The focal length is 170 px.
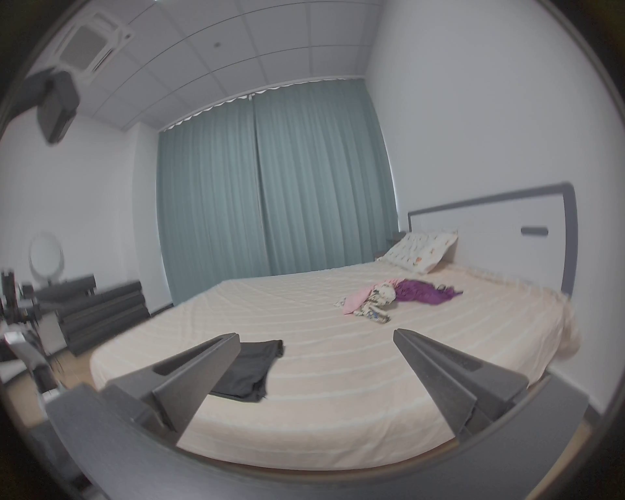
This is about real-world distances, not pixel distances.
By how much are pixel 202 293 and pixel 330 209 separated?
156.2 centimetres

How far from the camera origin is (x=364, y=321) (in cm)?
61.9

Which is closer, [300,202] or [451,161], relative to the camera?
[451,161]

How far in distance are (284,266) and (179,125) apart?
108.84 inches

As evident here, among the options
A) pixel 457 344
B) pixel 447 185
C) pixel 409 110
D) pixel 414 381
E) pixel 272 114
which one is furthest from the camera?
pixel 272 114

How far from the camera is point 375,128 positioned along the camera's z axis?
1789mm

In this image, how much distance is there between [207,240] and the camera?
6.579 ft

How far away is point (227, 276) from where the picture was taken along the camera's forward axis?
6.745ft

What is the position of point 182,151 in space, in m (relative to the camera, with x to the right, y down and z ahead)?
(-1.905, -1.455, 1.860)

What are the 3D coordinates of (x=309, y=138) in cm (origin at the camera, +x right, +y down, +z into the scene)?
(-3.7, -137.5, 184.1)

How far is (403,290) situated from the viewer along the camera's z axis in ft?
2.407

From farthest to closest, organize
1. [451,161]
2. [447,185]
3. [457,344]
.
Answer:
[447,185], [451,161], [457,344]

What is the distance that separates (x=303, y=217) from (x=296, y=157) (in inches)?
29.45

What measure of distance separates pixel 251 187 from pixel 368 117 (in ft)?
5.809

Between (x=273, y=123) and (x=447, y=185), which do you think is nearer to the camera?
(x=447, y=185)

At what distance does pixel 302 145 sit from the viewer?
1854mm

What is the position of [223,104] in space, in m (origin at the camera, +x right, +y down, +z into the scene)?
(-1.293, -2.122, 1.782)

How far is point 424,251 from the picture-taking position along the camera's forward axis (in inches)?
42.01

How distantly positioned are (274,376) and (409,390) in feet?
1.119

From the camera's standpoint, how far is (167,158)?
6.130ft

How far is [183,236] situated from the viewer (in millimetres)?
2001

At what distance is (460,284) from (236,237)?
85.98 inches
